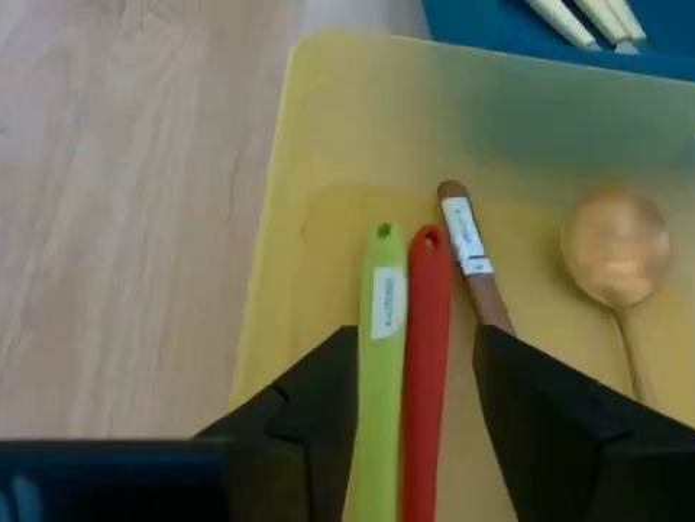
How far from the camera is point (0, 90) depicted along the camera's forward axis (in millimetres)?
219

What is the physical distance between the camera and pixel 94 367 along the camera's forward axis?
156 millimetres

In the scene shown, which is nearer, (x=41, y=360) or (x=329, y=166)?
(x=41, y=360)

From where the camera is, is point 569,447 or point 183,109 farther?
point 183,109

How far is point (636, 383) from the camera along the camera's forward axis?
173mm

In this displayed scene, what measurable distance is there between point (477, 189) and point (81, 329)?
0.172 metres

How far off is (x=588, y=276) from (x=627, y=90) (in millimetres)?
73

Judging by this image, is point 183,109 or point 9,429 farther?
point 183,109

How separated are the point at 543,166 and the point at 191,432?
0.590 feet

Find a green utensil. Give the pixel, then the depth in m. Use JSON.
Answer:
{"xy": [380, 341], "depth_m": 0.151}

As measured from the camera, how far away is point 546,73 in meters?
0.172

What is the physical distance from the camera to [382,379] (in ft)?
0.479

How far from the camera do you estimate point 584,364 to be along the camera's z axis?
17.5 centimetres

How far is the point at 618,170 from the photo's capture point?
7.99 inches

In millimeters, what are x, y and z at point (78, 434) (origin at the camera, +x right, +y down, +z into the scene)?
(-82, 53, 145)

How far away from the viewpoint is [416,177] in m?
0.211

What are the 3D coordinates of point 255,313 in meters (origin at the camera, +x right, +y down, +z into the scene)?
(-0.033, 0.019, 0.171)

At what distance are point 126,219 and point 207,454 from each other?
176mm
